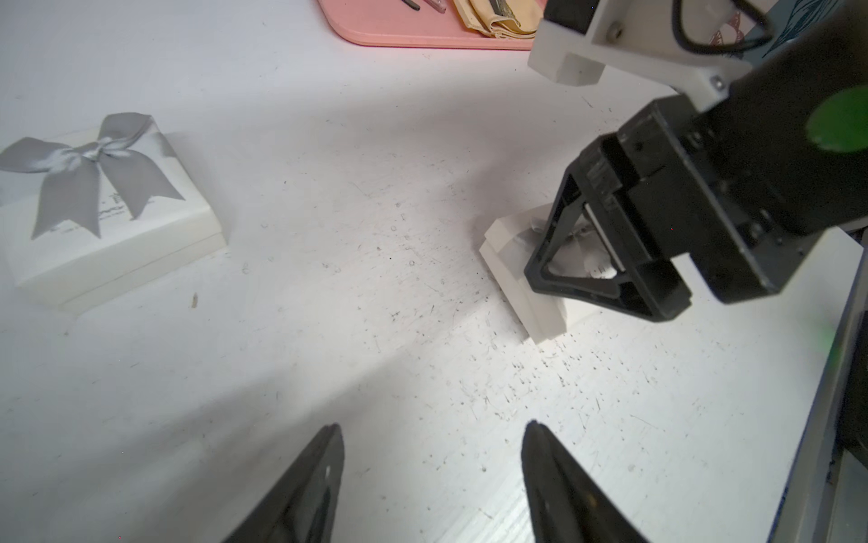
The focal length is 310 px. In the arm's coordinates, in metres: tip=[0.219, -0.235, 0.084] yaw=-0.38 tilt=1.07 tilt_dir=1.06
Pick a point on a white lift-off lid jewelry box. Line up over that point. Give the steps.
White lift-off lid jewelry box: at (522, 277)
Spot straight below the gripper: (396, 455)
Error right in the image ≈ 0.068 m
Error up in the image ≈ 0.089 m
Image right, in the arm's axes = (cos(yaw), sin(yaw)) = (cos(-0.38), sin(-0.38)) = (0.929, -0.371)
Image up, in the arm's axes = (-sin(yaw), cos(yaw)) = (0.371, 0.929)
Move = error right * image right + error up * image up = 0.068 * (0.929, -0.371) + 0.089 * (0.371, 0.929) = (0.096, 0.057) m
Target = tip + move = (0.219, -0.235) + (0.096, 0.057) = (0.315, -0.178) m
Length of the move = sqrt(0.096^2 + 0.057^2) = 0.112 m
Already lined up (within 0.02 m)? 0.112 >= 0.02, so no
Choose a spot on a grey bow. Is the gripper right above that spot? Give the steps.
Grey bow: at (72, 197)
Spot straight below the gripper: (396, 455)
Error right in the image ≈ -0.160 m
Error up in the image ≈ 0.089 m
Image right, in the arm's axes = (cos(yaw), sin(yaw)) = (cos(-0.38), sin(-0.38)) = (0.929, -0.371)
Image up, in the arm's axes = (-sin(yaw), cos(yaw)) = (0.371, 0.929)
Move = error right * image right + error up * image up = -0.160 * (0.929, -0.371) + 0.089 * (0.371, 0.929) = (-0.116, 0.142) m
Target = tip + move = (0.219, -0.235) + (-0.116, 0.142) = (0.103, -0.093) m
Length of the move = sqrt((-0.116)^2 + 0.142^2) = 0.183 m
Lined up (within 0.02 m)? 0.183 >= 0.02, so no
